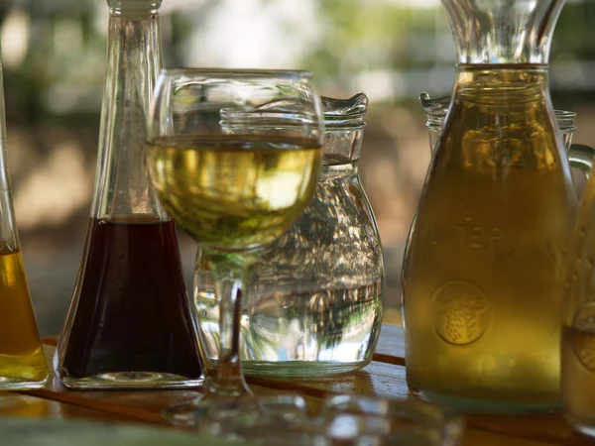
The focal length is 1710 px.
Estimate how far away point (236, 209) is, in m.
0.740
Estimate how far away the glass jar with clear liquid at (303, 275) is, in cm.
84.5
